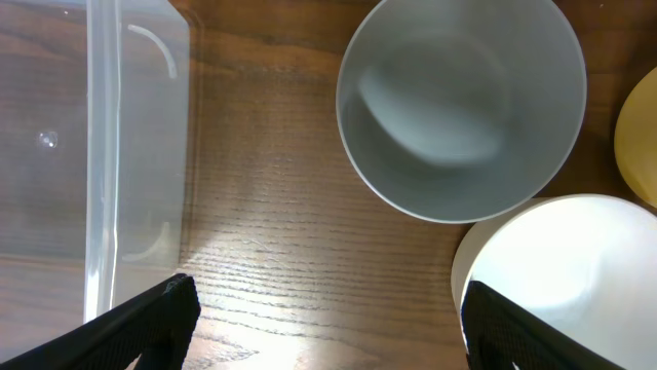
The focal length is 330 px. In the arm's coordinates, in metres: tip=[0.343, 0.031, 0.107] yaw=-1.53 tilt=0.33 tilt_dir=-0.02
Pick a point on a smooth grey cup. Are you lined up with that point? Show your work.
Smooth grey cup: pixel (462, 98)
Spot straight below the gripper: (322, 219)
Error right in the image ≈ 0.085 m
Error up in the image ≈ 0.077 m
Image right, in the arm's axes = (cos(yaw), sin(yaw)) = (cos(-1.53), sin(-1.53)) = (0.041, -0.999)
Image up, in the arm's axes = (-sin(yaw), cos(yaw)) = (0.999, 0.041)
Move = error right · image right + error up · image up = 0.085 · (0.041, -0.999) + 0.077 · (0.999, 0.041) = (0.080, -0.082) m
Goal = tip + move = (0.343, 0.031) + (0.080, -0.082) = (0.423, -0.051) m
Distance to move = √(0.080² + (-0.082)²) = 0.115 m
Lined up (within 0.02 m)? 0.115 ≥ 0.02, so no
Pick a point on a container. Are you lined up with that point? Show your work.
Container: pixel (94, 54)
Spot straight below the gripper: (322, 219)
Error right in the image ≈ -0.138 m
Error up in the image ≈ 0.101 m
Image right, in the arm's axes = (cos(yaw), sin(yaw)) = (cos(-1.53), sin(-1.53)) = (0.041, -0.999)
Image up, in the arm's axes = (-sin(yaw), cos(yaw)) = (0.999, 0.041)
Move = error right · image right + error up · image up = -0.138 · (0.041, -0.999) + 0.101 · (0.999, 0.041) = (0.095, 0.142) m
Goal = tip + move = (0.343, 0.031) + (0.095, 0.142) = (0.438, 0.173) m
Distance to move = √(0.095² + 0.142²) = 0.171 m
Lined up (within 0.02 m)? 0.171 ≥ 0.02, so no
